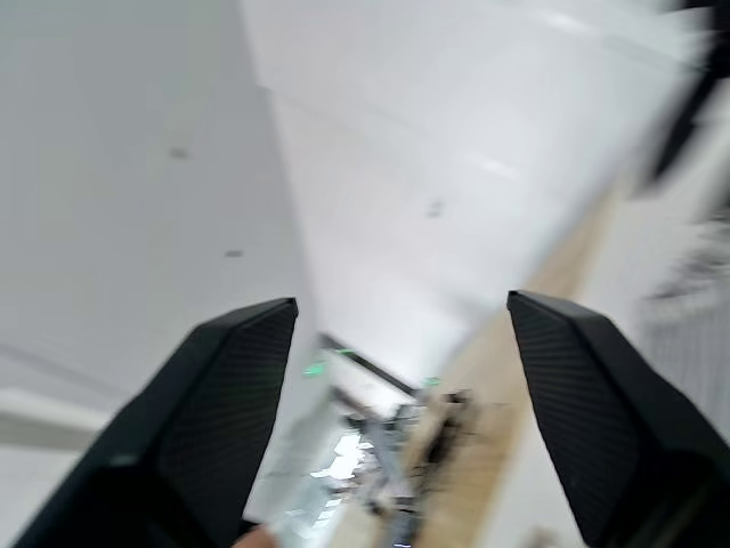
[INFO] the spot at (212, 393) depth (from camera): 6cm
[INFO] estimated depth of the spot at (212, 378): 6cm
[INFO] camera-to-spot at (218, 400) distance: 6cm
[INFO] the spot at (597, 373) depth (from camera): 6cm
